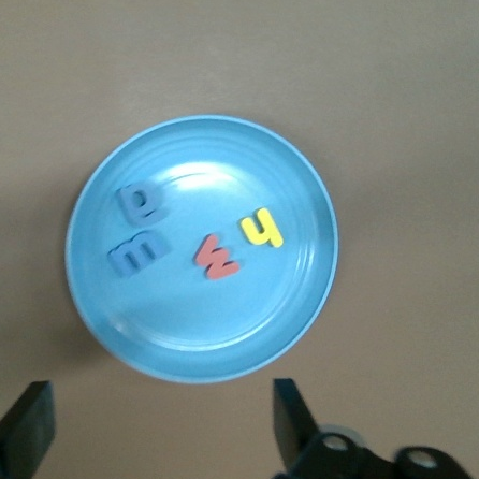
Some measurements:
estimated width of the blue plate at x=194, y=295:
20 centimeters
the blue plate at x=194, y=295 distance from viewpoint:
32 centimeters
